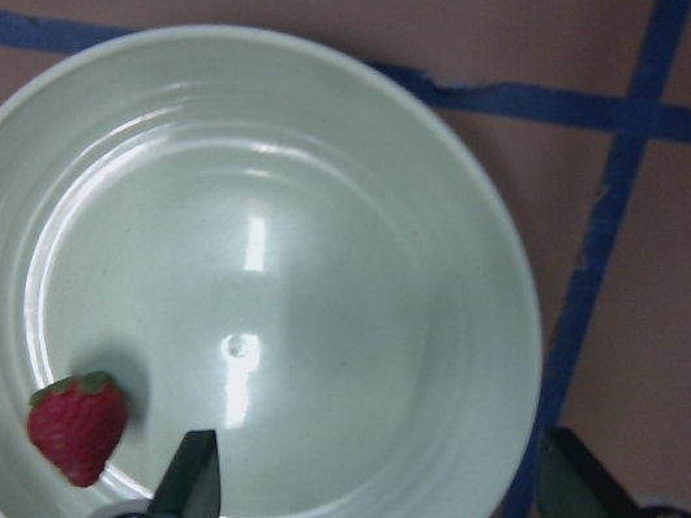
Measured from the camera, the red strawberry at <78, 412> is 201 millimeters away.
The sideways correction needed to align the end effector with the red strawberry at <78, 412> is 96 millimeters to the left.
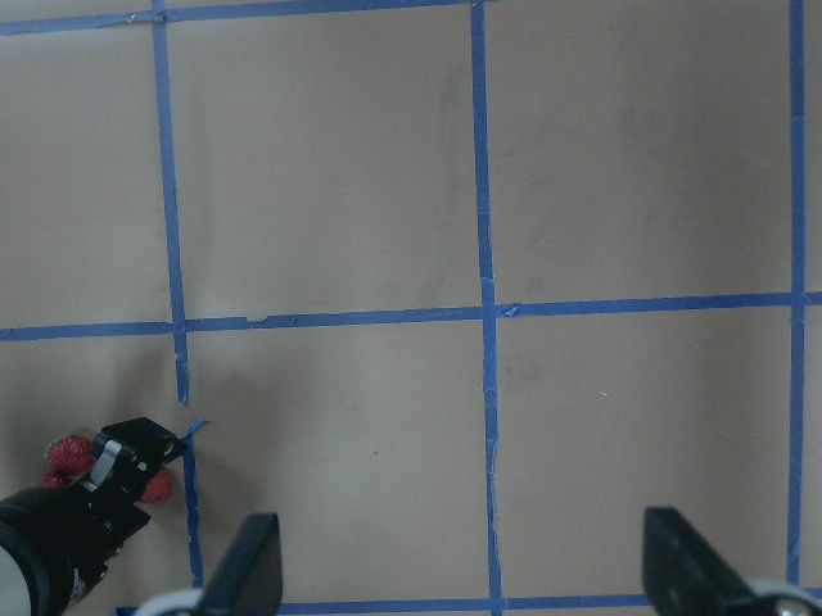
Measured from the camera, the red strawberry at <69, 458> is 454 millimeters away.
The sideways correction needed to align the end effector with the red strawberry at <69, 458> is 277 millimeters to the left.
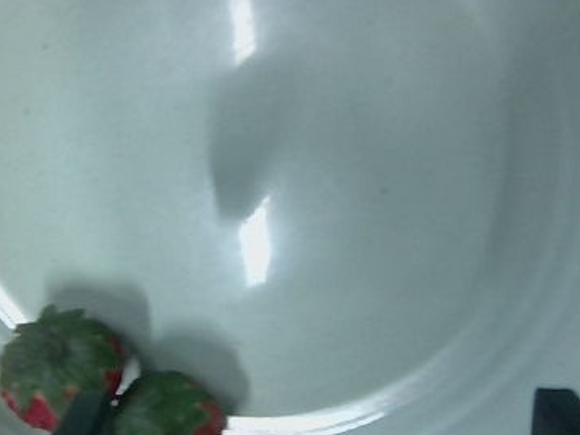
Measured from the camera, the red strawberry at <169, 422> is 194 millimeters away.
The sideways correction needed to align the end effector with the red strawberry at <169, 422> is 37 millimeters to the left.
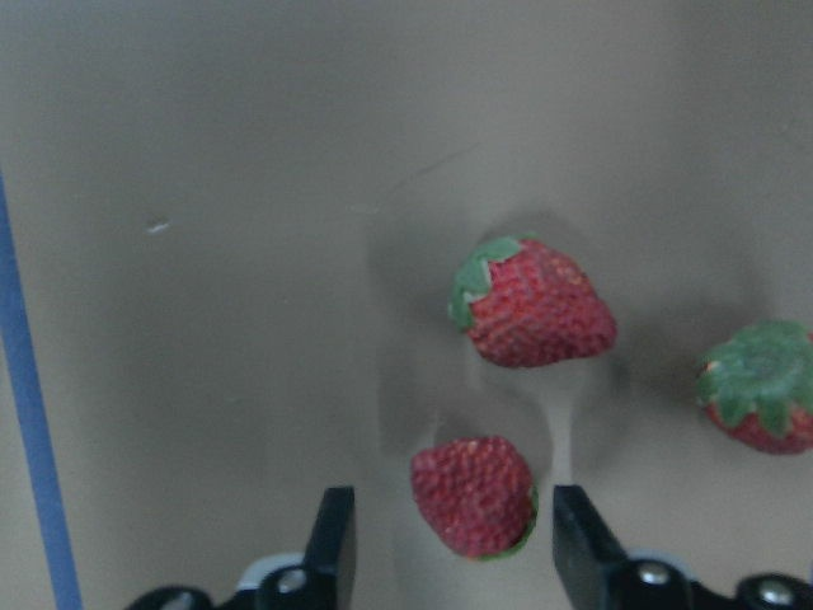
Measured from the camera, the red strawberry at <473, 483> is 151 millimeters away.
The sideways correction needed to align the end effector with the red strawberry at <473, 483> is 4 millimeters to the right.
